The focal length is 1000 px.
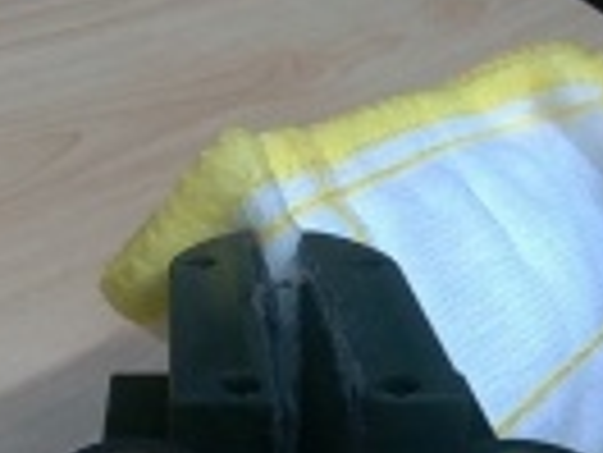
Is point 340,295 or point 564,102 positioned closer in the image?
point 340,295

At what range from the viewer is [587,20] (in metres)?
0.487

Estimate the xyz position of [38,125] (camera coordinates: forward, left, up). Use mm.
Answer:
(307, 83, 32)

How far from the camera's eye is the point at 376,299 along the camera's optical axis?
9.5cm

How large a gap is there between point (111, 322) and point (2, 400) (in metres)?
0.039

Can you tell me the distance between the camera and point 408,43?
418 mm

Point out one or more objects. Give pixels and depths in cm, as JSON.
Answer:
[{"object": "cloth", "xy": [491, 231], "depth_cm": 13.9}]

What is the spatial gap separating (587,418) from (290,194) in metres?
0.051

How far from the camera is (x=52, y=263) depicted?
0.267 meters

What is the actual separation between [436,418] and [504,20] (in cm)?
40.5

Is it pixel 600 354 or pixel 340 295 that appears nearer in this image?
pixel 340 295

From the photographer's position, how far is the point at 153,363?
0.830ft

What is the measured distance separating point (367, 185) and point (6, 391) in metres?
0.136

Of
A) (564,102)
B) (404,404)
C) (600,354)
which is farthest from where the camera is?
(564,102)

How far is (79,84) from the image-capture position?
1.082 feet

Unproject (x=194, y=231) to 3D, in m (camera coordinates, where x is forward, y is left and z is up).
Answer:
(0.116, 0.013, -0.001)

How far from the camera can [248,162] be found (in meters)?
0.117

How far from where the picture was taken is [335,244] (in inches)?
4.32
